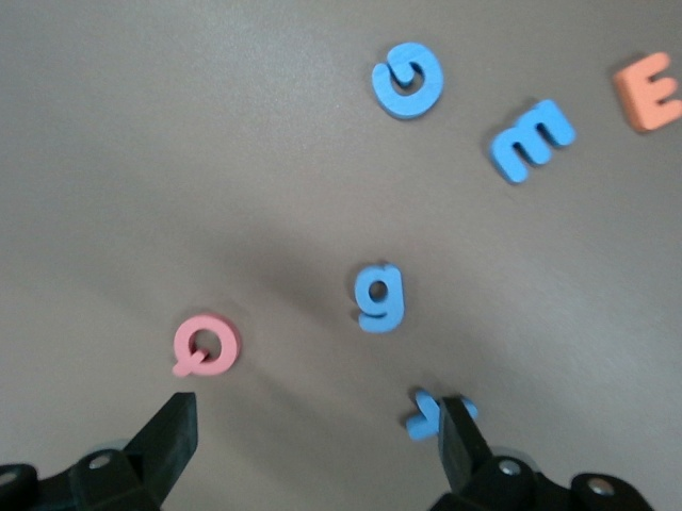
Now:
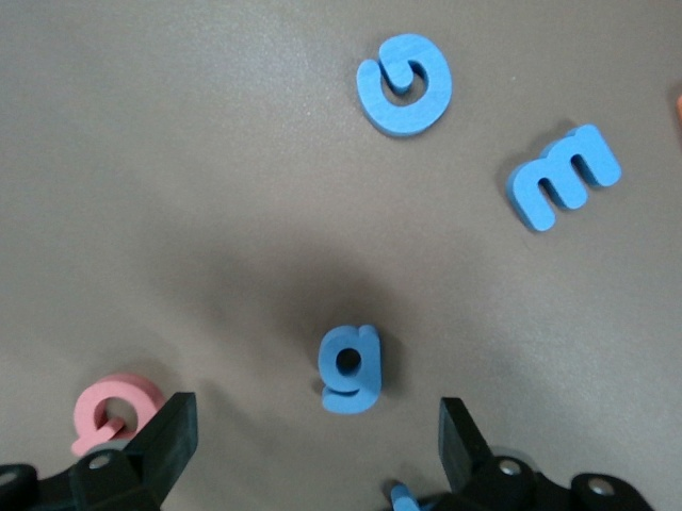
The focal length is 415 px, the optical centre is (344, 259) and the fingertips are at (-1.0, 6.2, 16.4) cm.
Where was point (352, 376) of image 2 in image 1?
[381, 302]
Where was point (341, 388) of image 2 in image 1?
[373, 312]
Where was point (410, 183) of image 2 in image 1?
[416, 153]
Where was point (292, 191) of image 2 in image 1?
[328, 165]
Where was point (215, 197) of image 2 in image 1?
[271, 173]
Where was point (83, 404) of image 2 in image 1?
[181, 333]
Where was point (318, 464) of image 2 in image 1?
[358, 377]
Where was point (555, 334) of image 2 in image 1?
[536, 264]
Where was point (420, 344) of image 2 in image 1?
[431, 275]
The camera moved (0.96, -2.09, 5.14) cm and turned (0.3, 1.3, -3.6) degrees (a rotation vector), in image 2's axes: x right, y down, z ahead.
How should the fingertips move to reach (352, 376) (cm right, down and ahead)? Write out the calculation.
In image 1: (381, 302)
Lens distortion: small
Without the rotation = (381, 302) rotated by (-0.3, -1.3, 3.6) degrees = (369, 306)
Disparity in y = 306 - 376 = -70 px
Pixels from centre = 306 - 259 = 47 px
Depth = (focal length * move down - pixels from centre * move ahead) / disparity = (415 * (-2.09) - 47 * 5.14) / (-70) = (-867.35 - 241.58) / (-70) = -1108.93 / (-70) = 15.8 cm
Right of the camera = (x - centre x) * depth / focal length = (352 - 344) * 15.8 / 415 = 0.3 cm
Down from the camera = (y - centre y) * depth / focal length = (376 - 259) * 15.8 / 415 = 4.5 cm
From the fingertips = (right, down, depth) - fingertips = (0.3, 4.5, 15.8) - (-1.0, 6.2, 16.4) = (1.3, -1.7, -0.6) cm
Would the fingertips close on that exact spot? maybe
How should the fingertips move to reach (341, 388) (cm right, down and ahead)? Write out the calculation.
In image 1: (373, 312)
Lens distortion: small
Without the rotation = (373, 312) rotated by (-0.3, -1.3, 3.6) degrees = (360, 316)
Disparity in y = 316 - 388 = -72 px
Pixels from centre = 316 - 259 = 57 px
Depth = (focal length * move down - pixels from centre * move ahead) / disparity = (415 * (-2.09) - 57 * 5.14) / (-72) = (-867.35 - 292.98) / (-72) = -1160.33 / (-72) = 16.1 cm
Right of the camera = (x - centre x) * depth / focal length = (341 - 344) * 16.1 / 415 = -0.1 cm
Down from the camera = (y - centre y) * depth / focal length = (388 - 259) * 16.1 / 415 = 5.0 cm
From the fingertips = (right, down, depth) - fingertips = (-0.1, 5.0, 16.1) - (-1.0, 6.2, 16.4) = (0.9, -1.2, -0.3) cm
Would the fingertips close on that exact spot? maybe
